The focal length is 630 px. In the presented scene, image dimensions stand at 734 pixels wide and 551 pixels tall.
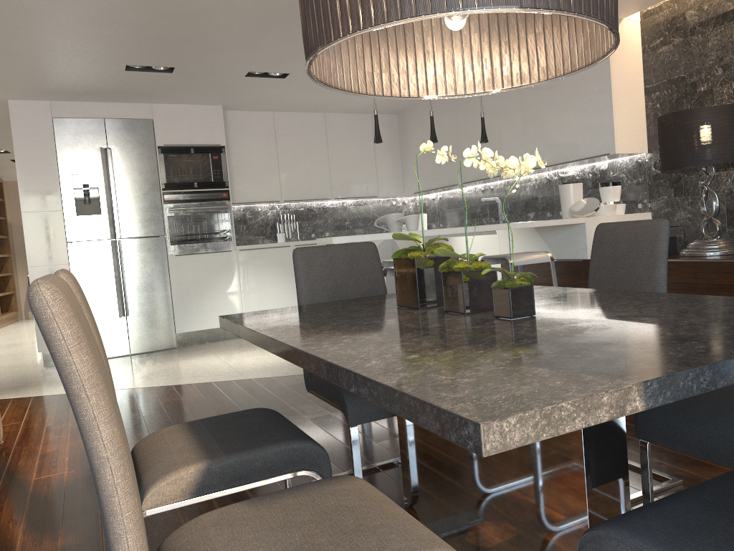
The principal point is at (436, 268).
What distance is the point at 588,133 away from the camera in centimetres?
507

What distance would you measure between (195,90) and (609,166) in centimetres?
389

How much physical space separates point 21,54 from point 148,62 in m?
0.85

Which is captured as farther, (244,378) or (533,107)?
(533,107)

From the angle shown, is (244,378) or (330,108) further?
(330,108)

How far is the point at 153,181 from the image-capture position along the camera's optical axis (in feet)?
21.0

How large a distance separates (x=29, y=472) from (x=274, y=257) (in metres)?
4.14

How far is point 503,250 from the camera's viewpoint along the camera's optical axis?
5.66 m

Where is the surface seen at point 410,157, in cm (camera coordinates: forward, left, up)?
(779, 32, 138)

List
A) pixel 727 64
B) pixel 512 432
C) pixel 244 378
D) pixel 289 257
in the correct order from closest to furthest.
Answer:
1. pixel 512 432
2. pixel 727 64
3. pixel 244 378
4. pixel 289 257

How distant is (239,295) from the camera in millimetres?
6816

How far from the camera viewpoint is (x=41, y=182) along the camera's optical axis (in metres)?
5.91

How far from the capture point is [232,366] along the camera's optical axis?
524 centimetres

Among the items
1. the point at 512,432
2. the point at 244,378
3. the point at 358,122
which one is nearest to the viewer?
the point at 512,432

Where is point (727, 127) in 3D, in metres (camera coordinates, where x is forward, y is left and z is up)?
(3.88, -1.79, 0.87)

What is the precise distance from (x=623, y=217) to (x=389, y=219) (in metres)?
1.86

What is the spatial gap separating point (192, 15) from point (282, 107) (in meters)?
2.96

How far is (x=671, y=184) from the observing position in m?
4.85

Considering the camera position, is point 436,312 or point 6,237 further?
point 6,237

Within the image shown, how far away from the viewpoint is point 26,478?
9.55 ft

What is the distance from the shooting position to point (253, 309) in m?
6.89

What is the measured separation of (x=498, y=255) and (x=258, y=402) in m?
1.78

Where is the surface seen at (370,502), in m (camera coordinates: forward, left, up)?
(1.18, 0.12, -0.44)
